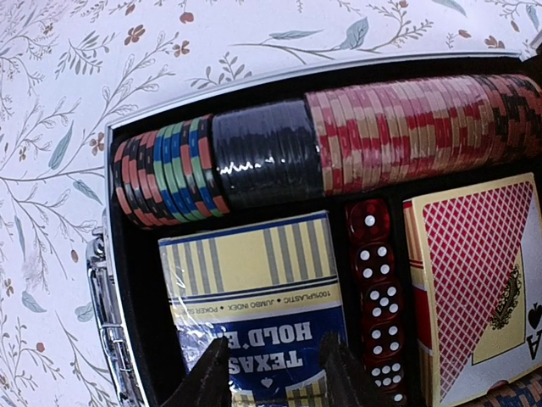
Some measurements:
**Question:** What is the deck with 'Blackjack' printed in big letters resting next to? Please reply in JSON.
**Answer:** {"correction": "The big letters on the deck say Texas Hold'em, not Blackjack", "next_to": "a column of dice"}

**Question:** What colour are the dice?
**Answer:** Red with white dots

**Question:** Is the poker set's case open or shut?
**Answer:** Open

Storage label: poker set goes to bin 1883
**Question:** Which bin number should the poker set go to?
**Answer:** The poker set should go to bin 1883.

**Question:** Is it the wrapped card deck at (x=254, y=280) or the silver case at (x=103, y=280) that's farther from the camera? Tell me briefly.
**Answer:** The more distant is the silver case.

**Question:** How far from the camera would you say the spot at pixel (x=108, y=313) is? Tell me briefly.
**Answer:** 130mm from the camera.

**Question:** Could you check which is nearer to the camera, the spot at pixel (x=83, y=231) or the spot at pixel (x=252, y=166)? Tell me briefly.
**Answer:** The closer one is the spot at pixel (x=252, y=166).

